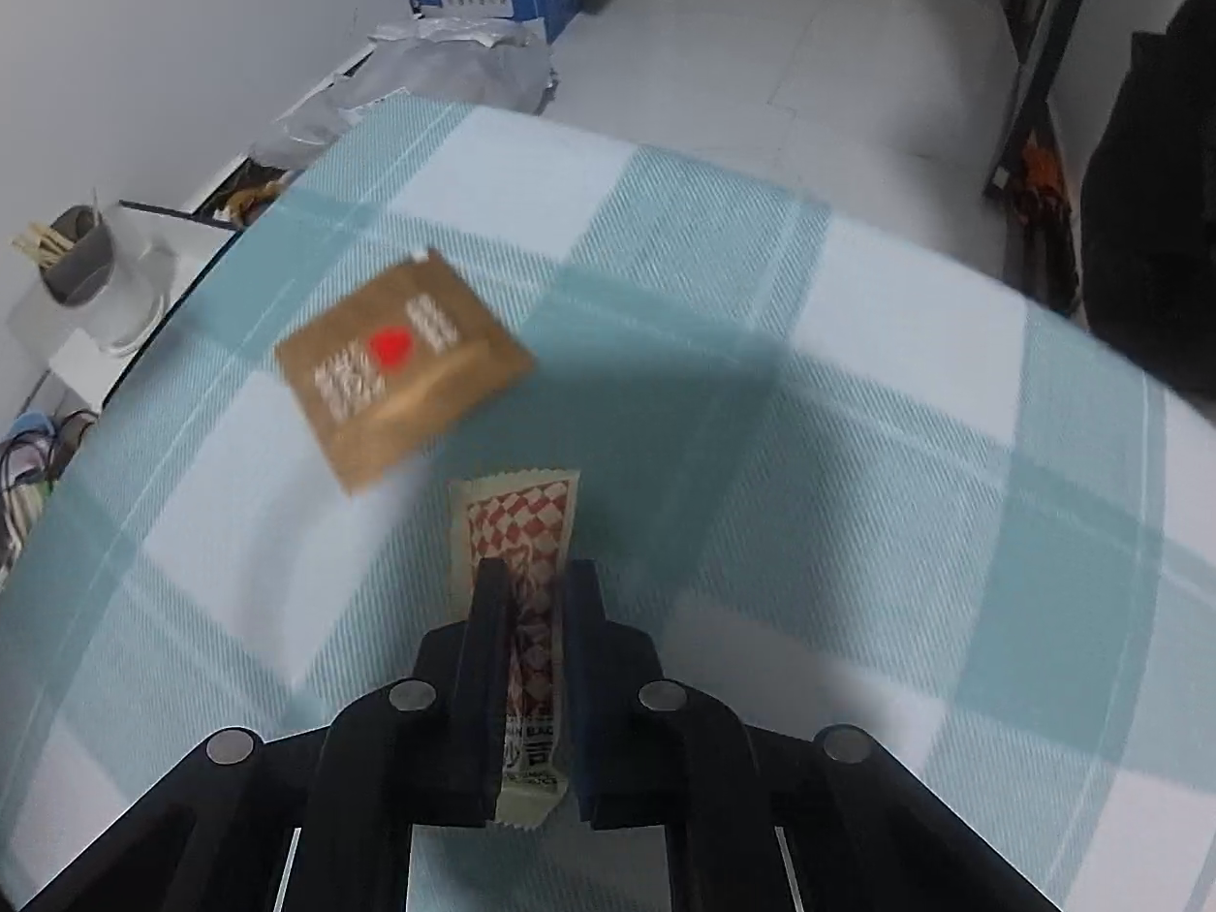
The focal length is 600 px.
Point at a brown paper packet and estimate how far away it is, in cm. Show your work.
Location: (406, 353)
Endpoints: (310, 423), (481, 302)
Apparent span = √((481 - 310)² + (423 - 302)²) = 209 px
Physical span ≈ 5.9 cm
Distance = focal length · physical span / apparent span = 600 · 5.9 / 209 = 16.9 cm
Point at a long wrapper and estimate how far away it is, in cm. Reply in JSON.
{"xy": [519, 519], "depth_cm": 13.0}
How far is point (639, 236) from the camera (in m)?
0.169
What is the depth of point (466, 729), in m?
0.071
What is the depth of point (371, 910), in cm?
4.0
